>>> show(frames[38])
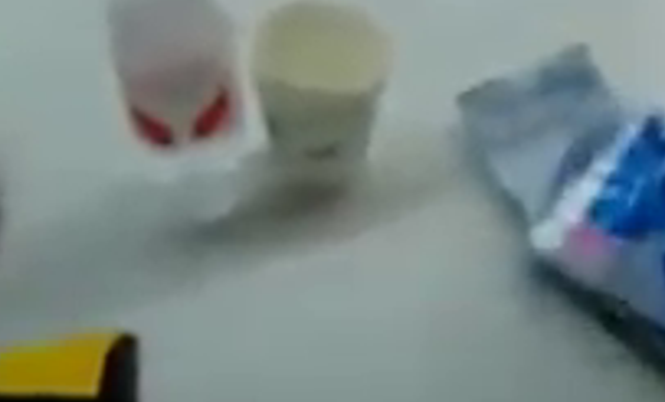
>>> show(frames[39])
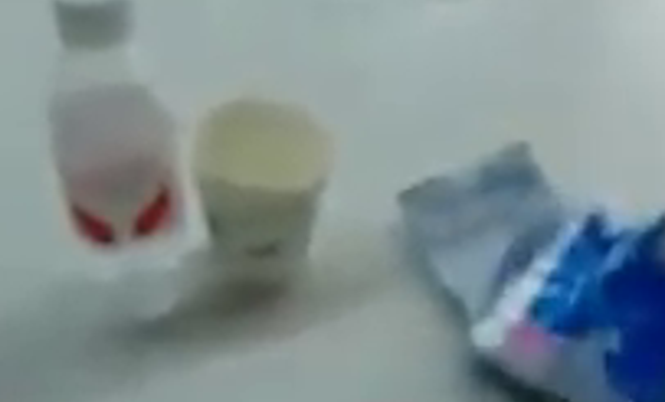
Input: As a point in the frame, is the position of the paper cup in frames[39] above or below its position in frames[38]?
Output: below
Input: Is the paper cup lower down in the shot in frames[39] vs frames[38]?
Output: yes
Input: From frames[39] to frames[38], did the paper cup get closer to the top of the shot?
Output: yes
